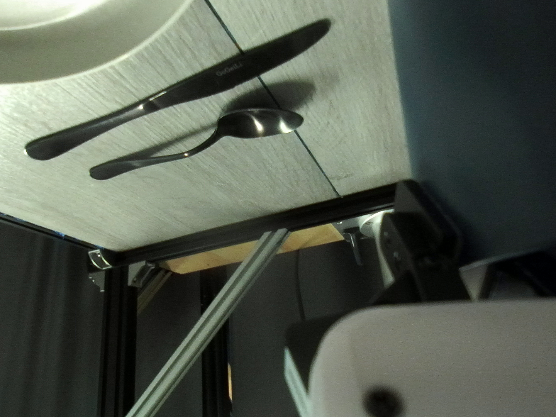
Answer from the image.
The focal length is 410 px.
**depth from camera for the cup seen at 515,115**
11.6 cm

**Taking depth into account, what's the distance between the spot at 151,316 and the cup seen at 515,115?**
100.2 cm

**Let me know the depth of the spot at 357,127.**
33.4 cm

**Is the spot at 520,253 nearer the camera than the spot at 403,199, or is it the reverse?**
the spot at 520,253

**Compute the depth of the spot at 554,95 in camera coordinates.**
11.4 cm

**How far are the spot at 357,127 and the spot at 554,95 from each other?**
22.2 cm

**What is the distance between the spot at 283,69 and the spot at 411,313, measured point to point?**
21.3 cm

